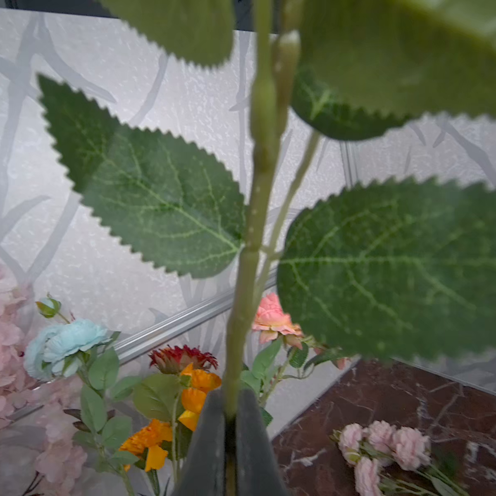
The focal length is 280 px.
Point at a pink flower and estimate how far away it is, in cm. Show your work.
Pixel: (411, 443)
Edge pixels: (393, 448), (430, 448)
Apparent size = 430 − 393 = 37 px
Physical size ≈ 7.0 cm
Depth = focal length × physical size / apparent size = 280 × 7.0 / 37 = 53.0 cm
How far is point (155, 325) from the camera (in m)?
0.581
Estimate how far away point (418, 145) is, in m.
0.724
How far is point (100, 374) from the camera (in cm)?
35.0
